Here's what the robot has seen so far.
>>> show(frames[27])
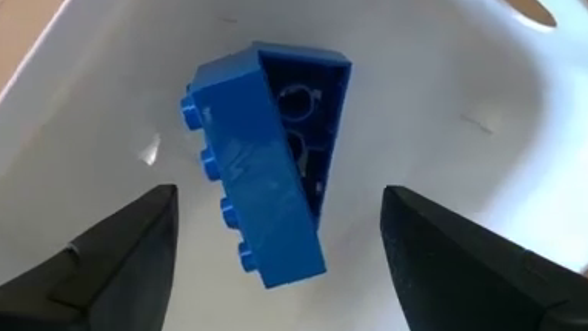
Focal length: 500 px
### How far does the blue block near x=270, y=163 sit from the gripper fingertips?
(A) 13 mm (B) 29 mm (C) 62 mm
B

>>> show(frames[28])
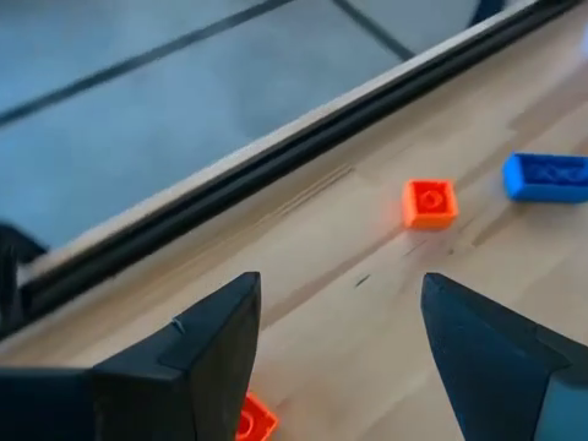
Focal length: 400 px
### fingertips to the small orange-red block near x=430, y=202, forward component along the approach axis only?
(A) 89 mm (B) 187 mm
B

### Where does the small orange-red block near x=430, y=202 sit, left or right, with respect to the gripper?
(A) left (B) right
B

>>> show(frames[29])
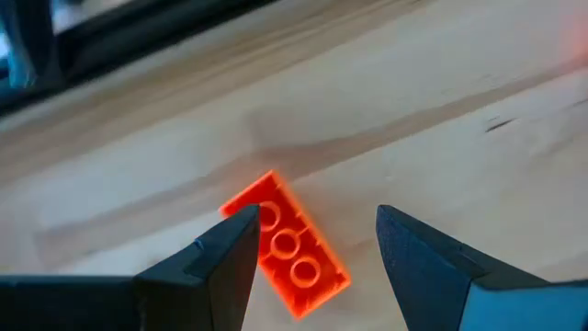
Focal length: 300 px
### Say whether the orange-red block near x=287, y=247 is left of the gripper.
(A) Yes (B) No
A

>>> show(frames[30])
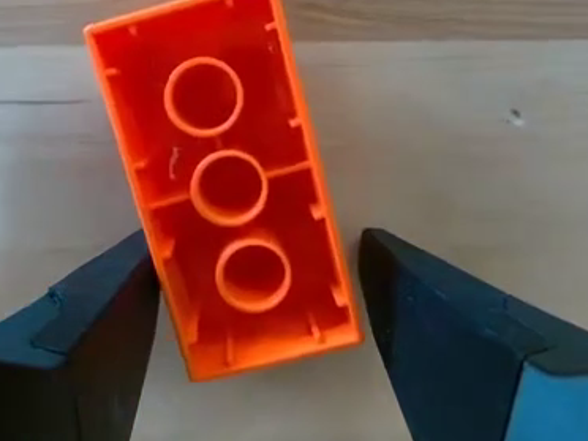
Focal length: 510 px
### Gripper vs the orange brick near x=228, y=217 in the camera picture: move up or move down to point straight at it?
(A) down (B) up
B

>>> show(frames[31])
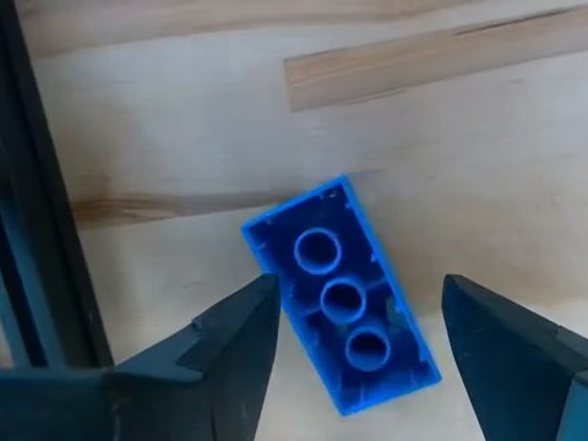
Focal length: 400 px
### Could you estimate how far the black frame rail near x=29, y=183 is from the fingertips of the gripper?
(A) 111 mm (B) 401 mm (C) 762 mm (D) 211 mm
A

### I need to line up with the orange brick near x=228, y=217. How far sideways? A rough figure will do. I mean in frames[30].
9 mm left

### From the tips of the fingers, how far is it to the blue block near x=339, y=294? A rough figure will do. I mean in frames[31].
10 mm

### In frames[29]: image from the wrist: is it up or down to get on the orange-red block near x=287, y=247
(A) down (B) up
A

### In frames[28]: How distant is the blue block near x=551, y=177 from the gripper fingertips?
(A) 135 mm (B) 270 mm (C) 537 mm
B

